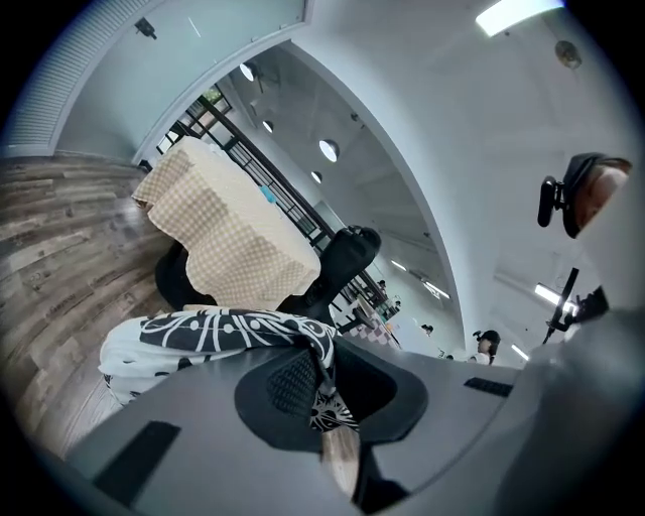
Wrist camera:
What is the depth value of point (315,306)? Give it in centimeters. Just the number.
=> 88.2
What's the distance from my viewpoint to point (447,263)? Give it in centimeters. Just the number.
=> 206.5
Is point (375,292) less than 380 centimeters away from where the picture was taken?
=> yes
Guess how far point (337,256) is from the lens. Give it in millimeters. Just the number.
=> 1000
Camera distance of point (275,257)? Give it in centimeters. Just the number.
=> 48.0
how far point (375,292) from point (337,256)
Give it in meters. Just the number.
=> 1.165
